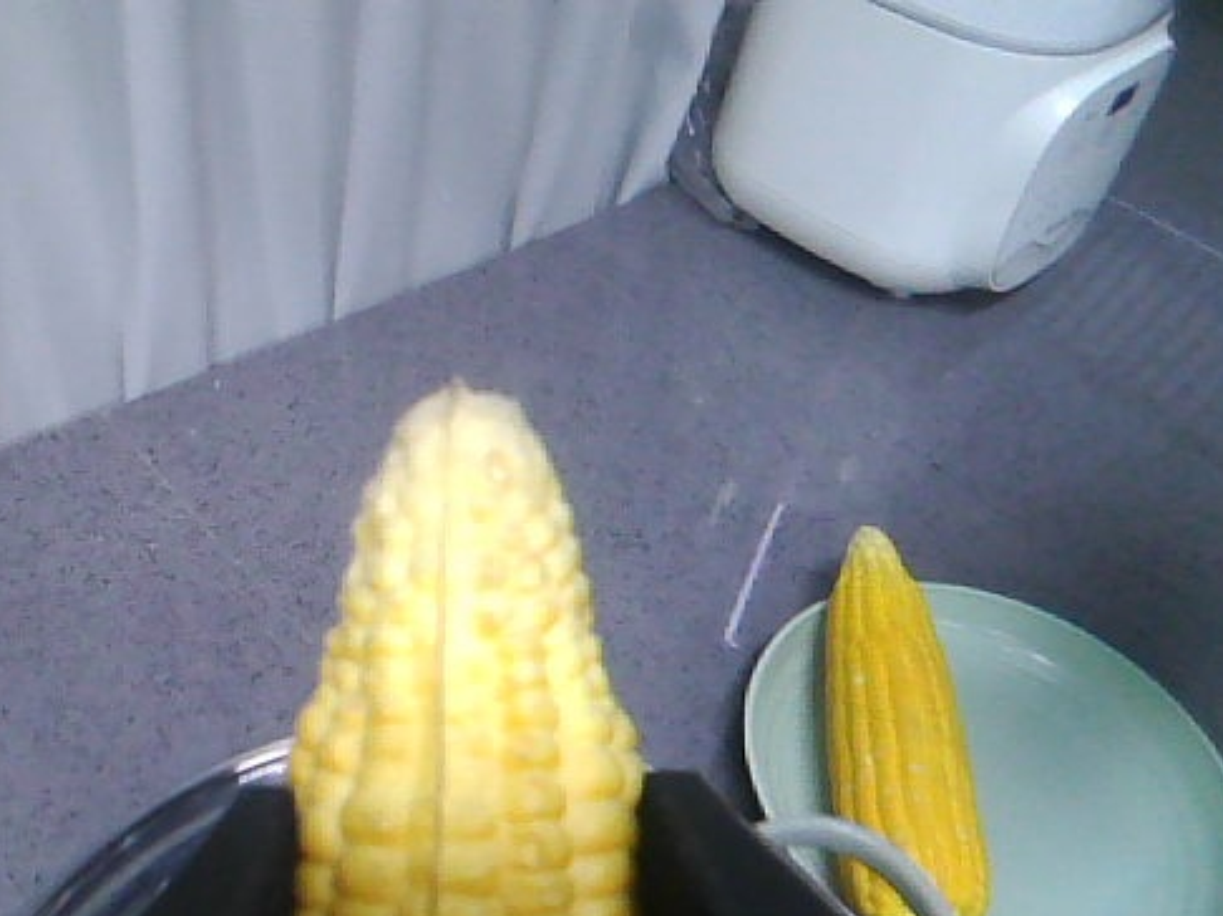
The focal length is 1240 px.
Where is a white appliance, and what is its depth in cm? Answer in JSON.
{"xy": [932, 144], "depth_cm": 65.7}
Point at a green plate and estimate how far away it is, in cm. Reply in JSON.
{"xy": [1116, 816], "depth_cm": 49.8}
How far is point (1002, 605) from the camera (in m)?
0.547
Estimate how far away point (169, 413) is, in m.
0.608
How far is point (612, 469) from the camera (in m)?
0.619
